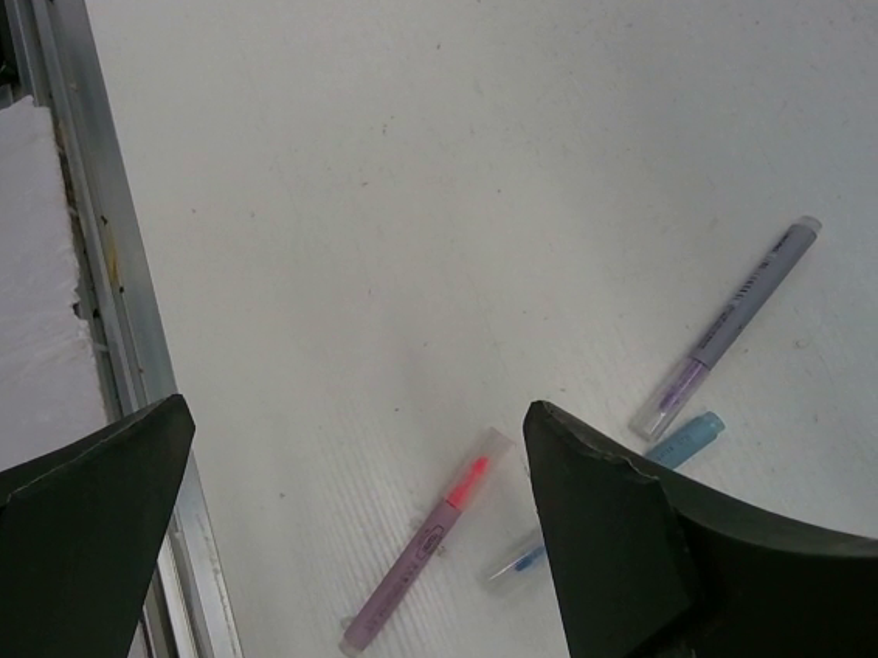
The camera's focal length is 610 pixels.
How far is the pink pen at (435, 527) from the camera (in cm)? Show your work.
Real size: about 12.2 cm
Opposite edges: (345, 654), (502, 434)
Size in the image = sqrt((502 - 345)^2 + (654 - 434)^2) = 270 px
Distance from the camera = focal length * real size / size in the image = 610 * 12.2 / 270 = 27.6 cm
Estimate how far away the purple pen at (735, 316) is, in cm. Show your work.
Real size: about 12.0 cm
Opposite edges: (641, 434), (813, 219)
Size in the image = sqrt((813 - 641)^2 + (434 - 219)^2) = 275 px
Distance from the camera = focal length * real size / size in the image = 610 * 12.0 / 275 = 26.6 cm
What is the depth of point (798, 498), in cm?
24.6
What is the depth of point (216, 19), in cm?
38.0
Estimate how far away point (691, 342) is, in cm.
26.9
